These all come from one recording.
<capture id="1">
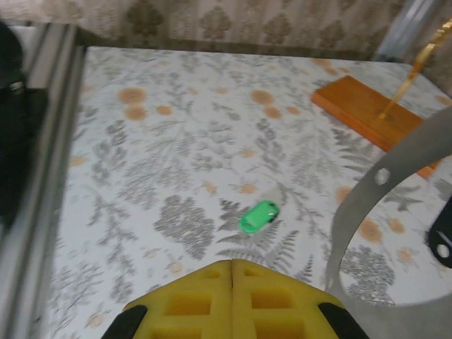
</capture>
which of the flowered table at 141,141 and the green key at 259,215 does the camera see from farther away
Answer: flowered table
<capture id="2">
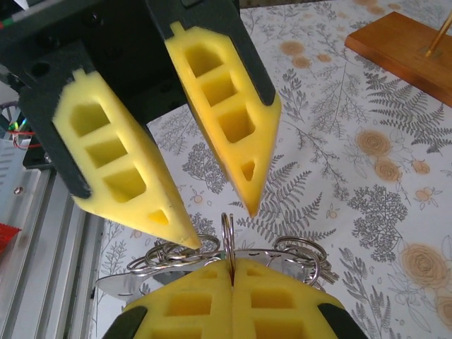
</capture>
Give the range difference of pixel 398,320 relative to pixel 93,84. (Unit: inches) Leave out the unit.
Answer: 6
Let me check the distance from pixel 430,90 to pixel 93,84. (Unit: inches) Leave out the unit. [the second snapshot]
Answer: 17
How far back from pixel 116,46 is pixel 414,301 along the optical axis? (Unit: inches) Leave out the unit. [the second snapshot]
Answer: 5
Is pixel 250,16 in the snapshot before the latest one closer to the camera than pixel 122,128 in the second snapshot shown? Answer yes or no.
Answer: No
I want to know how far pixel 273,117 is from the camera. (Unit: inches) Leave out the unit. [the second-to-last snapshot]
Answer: 17
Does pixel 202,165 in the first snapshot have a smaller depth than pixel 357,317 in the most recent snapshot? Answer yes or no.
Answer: No
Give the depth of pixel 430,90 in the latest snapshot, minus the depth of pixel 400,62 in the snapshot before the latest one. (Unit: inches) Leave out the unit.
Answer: -13
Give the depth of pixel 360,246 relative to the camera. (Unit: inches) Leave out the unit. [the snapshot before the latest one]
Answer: 12
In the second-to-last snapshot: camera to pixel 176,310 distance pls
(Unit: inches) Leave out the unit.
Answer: 3
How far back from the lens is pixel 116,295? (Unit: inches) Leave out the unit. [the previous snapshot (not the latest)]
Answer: 9
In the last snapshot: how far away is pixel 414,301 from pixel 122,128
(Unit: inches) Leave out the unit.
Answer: 11
